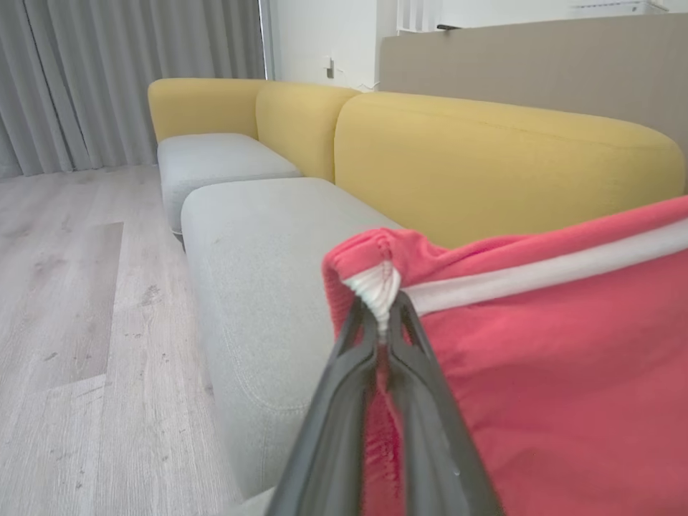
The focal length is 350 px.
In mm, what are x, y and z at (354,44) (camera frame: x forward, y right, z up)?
(1763, 56, 1055)

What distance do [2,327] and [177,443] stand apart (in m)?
0.818

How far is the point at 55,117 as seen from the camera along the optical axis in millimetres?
2723

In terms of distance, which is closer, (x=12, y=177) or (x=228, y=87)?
(x=228, y=87)

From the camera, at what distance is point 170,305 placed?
1.249 m

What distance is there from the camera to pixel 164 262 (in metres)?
1.524

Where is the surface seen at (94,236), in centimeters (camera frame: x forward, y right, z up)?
(176.5, -117.3, 9.8)

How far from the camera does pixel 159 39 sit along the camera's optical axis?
281.0cm

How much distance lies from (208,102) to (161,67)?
91.8 centimetres

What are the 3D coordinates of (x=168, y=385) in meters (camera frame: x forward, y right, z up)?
(0.932, -0.449, -0.330)

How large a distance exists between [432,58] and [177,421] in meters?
1.418

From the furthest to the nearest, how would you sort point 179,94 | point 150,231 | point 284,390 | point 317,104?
point 179,94 → point 150,231 → point 317,104 → point 284,390

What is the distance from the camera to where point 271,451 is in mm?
469

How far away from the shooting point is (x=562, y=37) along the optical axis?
0.854m

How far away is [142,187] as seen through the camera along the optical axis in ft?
8.160

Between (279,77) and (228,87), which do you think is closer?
(228,87)

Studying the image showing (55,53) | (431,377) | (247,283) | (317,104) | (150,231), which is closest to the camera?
(431,377)

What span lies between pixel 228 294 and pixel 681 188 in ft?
3.001

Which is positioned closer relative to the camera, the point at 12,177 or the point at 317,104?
the point at 317,104

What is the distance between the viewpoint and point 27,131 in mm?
2679

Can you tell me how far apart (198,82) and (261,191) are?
5.204 ft

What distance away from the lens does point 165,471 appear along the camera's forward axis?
0.730 m

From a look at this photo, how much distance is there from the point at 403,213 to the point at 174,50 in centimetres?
275.1
